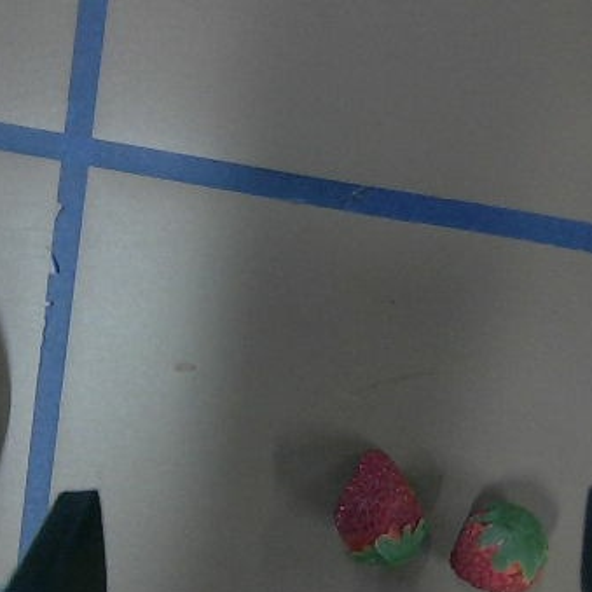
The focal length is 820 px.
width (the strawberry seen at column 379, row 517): 3 centimeters.
